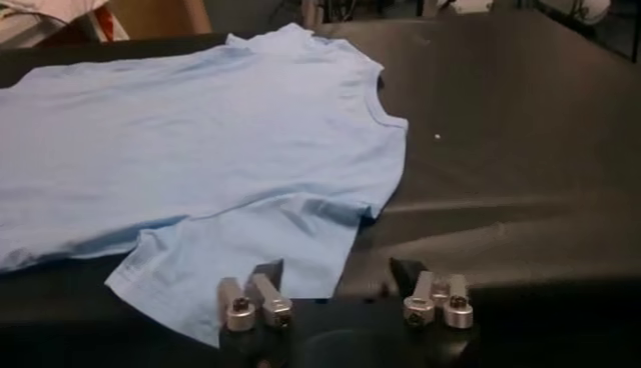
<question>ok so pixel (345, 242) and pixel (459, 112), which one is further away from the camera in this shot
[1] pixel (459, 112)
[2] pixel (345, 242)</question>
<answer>[1]</answer>
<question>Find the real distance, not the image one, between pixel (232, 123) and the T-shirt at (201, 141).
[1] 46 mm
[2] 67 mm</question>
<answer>[1]</answer>
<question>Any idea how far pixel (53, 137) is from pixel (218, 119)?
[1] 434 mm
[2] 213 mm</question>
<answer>[2]</answer>
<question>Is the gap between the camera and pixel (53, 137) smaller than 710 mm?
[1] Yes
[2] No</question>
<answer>[1]</answer>
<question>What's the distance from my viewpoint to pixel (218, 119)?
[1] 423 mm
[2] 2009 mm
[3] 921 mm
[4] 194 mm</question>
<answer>[1]</answer>
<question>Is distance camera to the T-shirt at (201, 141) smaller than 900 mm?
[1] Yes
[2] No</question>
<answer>[1]</answer>
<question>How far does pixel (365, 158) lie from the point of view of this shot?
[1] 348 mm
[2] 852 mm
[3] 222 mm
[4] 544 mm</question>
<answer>[1]</answer>
